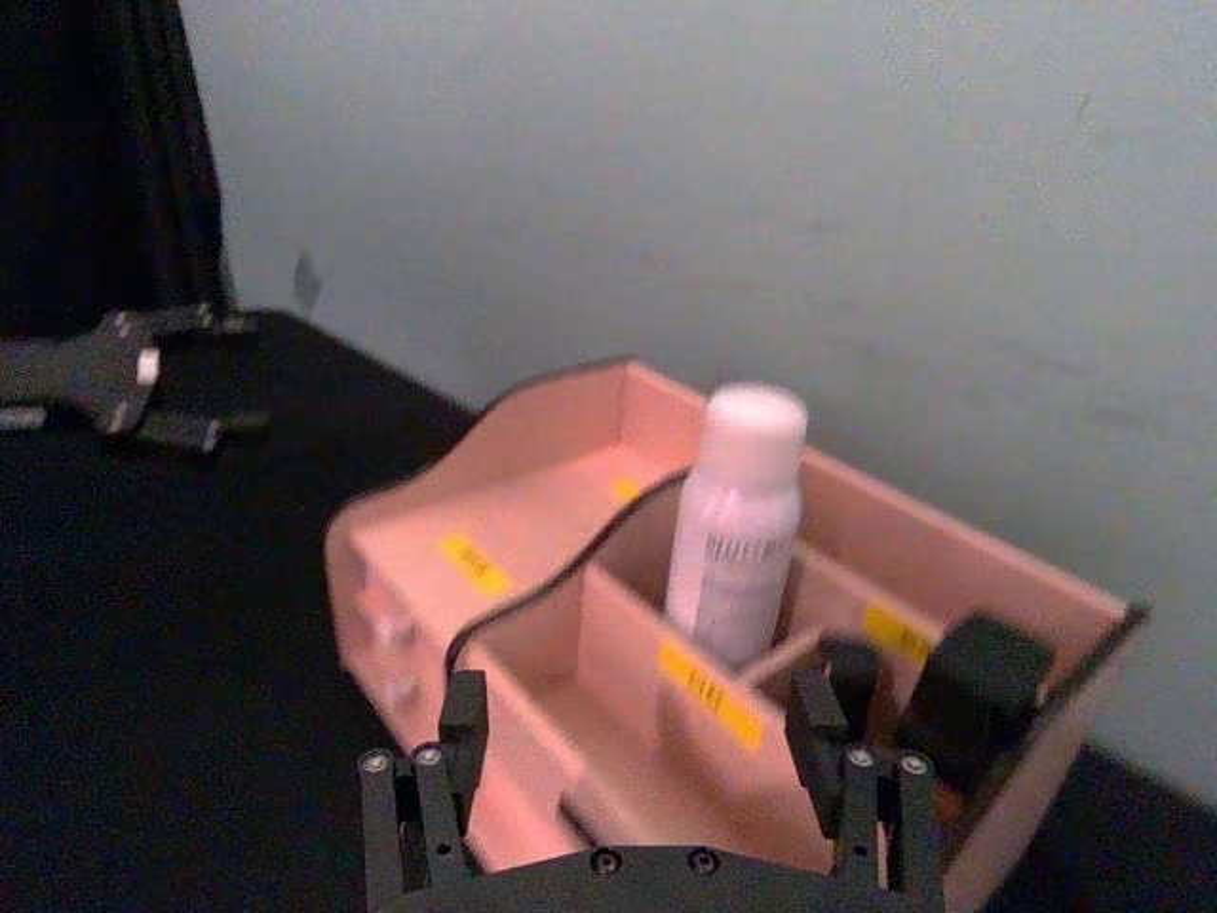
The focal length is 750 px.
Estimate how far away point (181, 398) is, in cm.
66.3
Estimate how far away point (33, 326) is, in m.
0.861
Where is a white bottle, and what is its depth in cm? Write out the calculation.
Location: (736, 524)
Edges: (679, 511), (794, 536)
Span in pixels = sqrt((794 - 679)^2 + (536 - 511)^2) = 118 px
True span: about 4.1 cm
Depth = focal length * true span / span in pixels = 750 * 4.1 / 118 = 26.1 cm
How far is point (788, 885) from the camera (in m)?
0.100
